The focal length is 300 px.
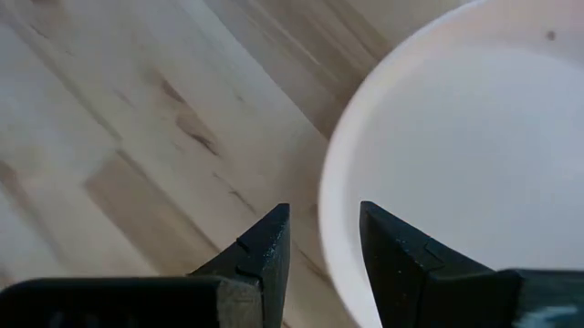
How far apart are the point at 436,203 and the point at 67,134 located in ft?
0.71

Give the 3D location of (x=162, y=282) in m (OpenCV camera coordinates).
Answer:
(-0.016, 0.014, 0.035)

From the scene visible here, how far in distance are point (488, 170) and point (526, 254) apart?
4.7 cm

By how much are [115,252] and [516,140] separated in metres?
0.23

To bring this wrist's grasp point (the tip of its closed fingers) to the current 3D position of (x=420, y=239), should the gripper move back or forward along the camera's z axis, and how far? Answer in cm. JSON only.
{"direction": "back", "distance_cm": 3.4}

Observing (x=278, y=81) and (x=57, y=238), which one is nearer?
(x=278, y=81)

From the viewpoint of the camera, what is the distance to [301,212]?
0.16m

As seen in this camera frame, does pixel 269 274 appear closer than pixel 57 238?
Yes

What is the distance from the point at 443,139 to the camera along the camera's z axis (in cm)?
14.6

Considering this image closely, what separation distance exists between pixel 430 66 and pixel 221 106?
10.9cm

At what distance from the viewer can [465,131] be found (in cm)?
14.4

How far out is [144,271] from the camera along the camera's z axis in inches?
7.21

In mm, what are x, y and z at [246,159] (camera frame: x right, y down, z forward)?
(-28, -3, 164)

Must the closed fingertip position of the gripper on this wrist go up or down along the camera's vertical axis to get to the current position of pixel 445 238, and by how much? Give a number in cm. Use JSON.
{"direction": "down", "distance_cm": 2.0}

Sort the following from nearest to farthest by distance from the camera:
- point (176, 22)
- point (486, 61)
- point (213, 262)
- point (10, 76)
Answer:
point (213, 262), point (486, 61), point (176, 22), point (10, 76)

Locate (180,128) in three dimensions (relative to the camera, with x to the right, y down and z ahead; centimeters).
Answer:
(-6.7, -2.0, 16.7)

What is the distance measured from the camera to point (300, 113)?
0.511 ft

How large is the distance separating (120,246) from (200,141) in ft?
0.28

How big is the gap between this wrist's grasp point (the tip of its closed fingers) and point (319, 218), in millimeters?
36

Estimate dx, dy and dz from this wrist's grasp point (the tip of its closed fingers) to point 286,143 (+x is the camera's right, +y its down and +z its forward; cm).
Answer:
(-1.6, -3.0, 5.0)

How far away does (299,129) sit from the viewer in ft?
0.52

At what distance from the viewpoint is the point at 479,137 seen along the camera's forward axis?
0.470ft

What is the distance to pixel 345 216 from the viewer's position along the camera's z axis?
156mm

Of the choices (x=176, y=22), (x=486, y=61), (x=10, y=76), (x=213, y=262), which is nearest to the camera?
(x=213, y=262)

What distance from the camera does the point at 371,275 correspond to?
0.299 ft

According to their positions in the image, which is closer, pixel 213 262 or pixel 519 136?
pixel 213 262

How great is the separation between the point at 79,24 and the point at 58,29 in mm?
14
